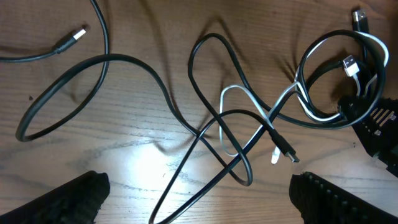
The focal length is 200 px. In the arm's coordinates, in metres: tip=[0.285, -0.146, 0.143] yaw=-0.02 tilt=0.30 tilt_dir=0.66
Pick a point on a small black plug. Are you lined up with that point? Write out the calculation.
Small black plug: pixel (70, 38)
Going straight down, the gripper lands at: (169, 106)
Gap right in the image ≈ -0.095 m
Gap up in the image ≈ 0.073 m
Image right, in the arm's axes = (cos(yaw), sin(yaw)) = (cos(-0.02), sin(-0.02)) = (1.000, -0.020)
Image up, in the arm's axes = (-sin(yaw), cos(yaw)) = (0.020, 1.000)
Move = gap right · image right + gap up · image up = -0.095 · (1.000, -0.020) + 0.073 · (0.020, 1.000) = (-0.094, 0.075) m
Goal = tip + move = (0.285, -0.146) + (-0.094, 0.075) = (0.191, -0.071) m
Distance to move = √((-0.094)² + 0.075²) = 0.120 m
Lined up (within 0.02 m)? 0.120 ≥ 0.02, so no
